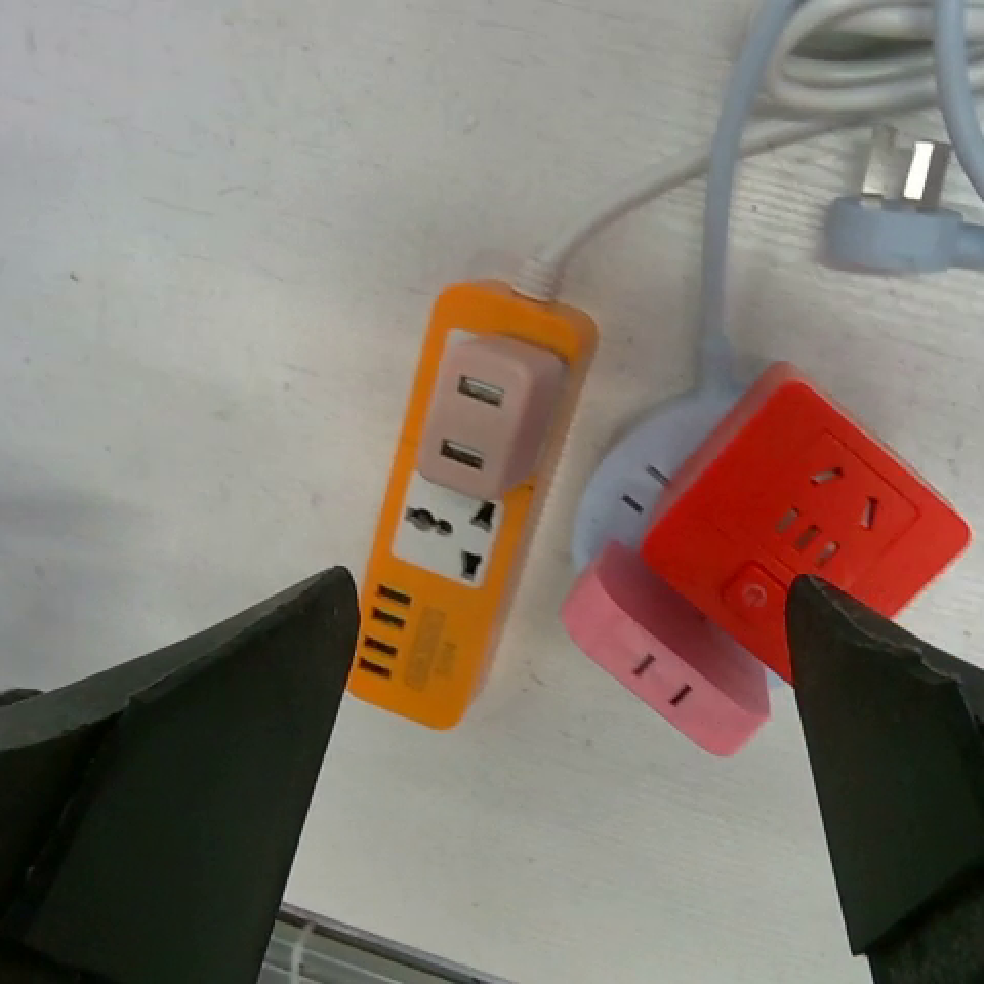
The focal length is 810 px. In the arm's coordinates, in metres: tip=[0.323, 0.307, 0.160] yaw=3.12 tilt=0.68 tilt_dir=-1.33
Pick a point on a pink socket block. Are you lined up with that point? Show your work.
Pink socket block: at (624, 613)
Going straight down, the gripper lands at: (657, 475)
Error right in the image ~ 0.000 m
Error up in the image ~ -0.027 m
Image right, in the arm's axes = (cos(yaw), sin(yaw)) = (cos(3.12), sin(3.12)) = (-1.000, 0.022)
Image up, in the arm's axes = (-sin(yaw), cos(yaw)) = (-0.022, -1.000)
Move = error right * image right + error up * image up = 0.000 * (-1.000, 0.022) + (-0.027) * (-0.022, -1.000) = (0.001, 0.027) m
Goal = tip + move = (0.323, 0.307) + (0.001, 0.027) = (0.324, 0.334) m
Distance to move = sqrt(0.001**2 + 0.027**2) = 0.027 m
Lined up (within 0.02 m)? 0.027 >= 0.02, so no
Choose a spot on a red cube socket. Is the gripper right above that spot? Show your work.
Red cube socket: at (792, 493)
Going straight down, the gripper lands at: (657, 475)
Error right in the image ~ 0.041 m
Error up in the image ~ 0.009 m (as if seen from straight overhead; perspective puts the point's pixel below the landing spot)
Image right, in the arm's axes = (cos(yaw), sin(yaw)) = (cos(3.12), sin(3.12)) = (-1.000, 0.022)
Image up, in the arm's axes = (-sin(yaw), cos(yaw)) = (-0.022, -1.000)
Move = error right * image right + error up * image up = 0.041 * (-1.000, 0.022) + 0.009 * (-0.022, -1.000) = (-0.041, -0.008) m
Goal = tip + move = (0.323, 0.307) + (-0.041, -0.008) = (0.282, 0.299) m
Distance to move = sqrt((-0.041)**2 + (-0.008)**2) = 0.042 m
Lined up (within 0.02 m)? 0.042 >= 0.02, so no
